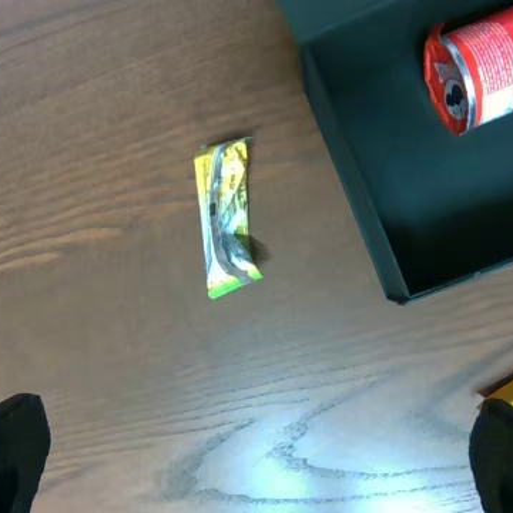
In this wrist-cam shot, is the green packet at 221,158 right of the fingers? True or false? False
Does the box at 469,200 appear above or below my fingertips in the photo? Above
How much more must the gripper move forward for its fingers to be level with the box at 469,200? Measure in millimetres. 263
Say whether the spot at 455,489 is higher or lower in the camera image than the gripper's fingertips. Lower
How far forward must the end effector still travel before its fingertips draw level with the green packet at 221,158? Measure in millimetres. 280
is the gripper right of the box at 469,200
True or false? False
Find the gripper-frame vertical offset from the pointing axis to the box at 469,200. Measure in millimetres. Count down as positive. 43
